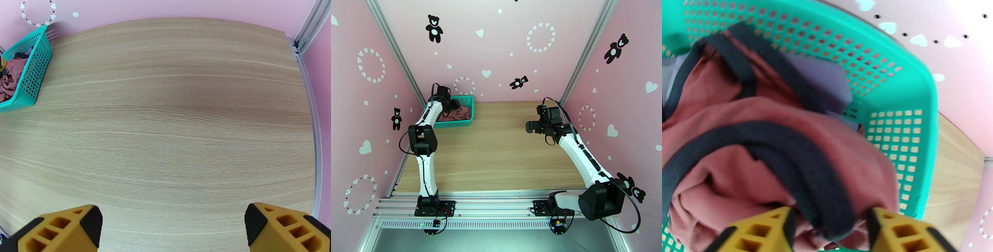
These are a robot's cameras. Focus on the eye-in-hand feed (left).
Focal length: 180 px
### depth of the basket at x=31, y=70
Approximately 31.8 cm

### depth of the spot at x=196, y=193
Approximately 28.2 cm

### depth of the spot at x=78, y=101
Approximately 35.2 cm

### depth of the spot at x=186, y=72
Approximately 34.5 cm

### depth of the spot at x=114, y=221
Approximately 27.9 cm

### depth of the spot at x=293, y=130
Approximately 29.3 cm

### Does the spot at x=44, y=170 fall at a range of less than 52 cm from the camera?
Yes

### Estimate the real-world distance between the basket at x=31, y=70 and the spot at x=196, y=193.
Approximately 49.4 cm

